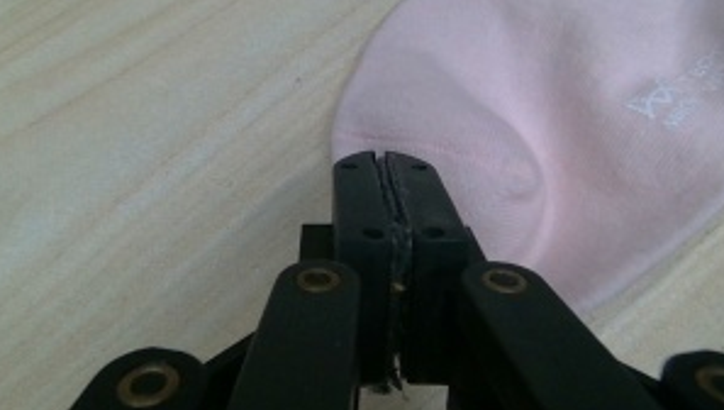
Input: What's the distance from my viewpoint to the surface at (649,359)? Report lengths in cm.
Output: 11.5 centimeters from the camera.
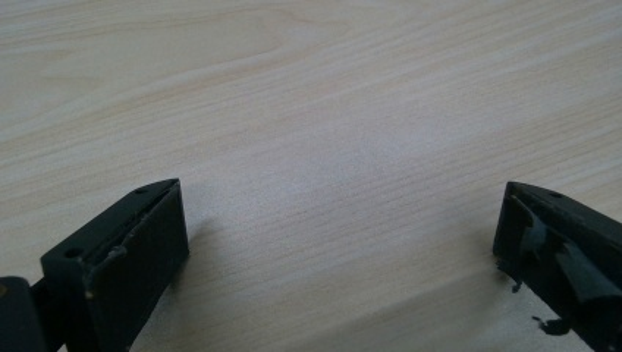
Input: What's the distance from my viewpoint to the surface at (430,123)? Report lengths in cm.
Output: 11.8 centimeters from the camera.
